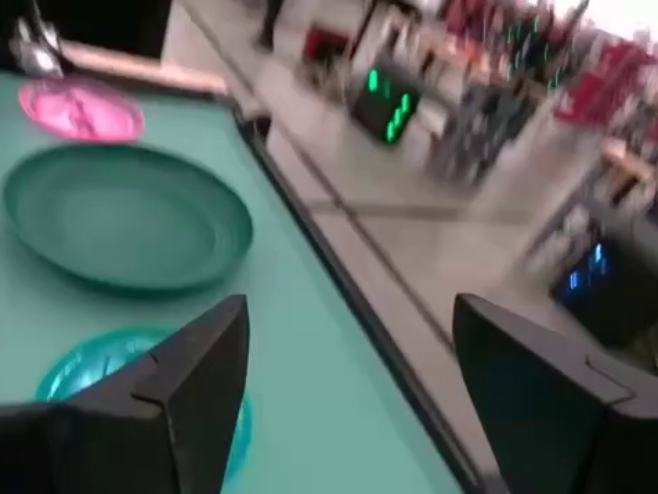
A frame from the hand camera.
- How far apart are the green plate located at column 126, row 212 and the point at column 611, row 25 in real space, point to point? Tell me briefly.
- Best guess: 5.00 m.
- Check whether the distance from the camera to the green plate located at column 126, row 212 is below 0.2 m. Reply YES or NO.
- NO.
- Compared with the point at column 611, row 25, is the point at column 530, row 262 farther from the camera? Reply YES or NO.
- NO.
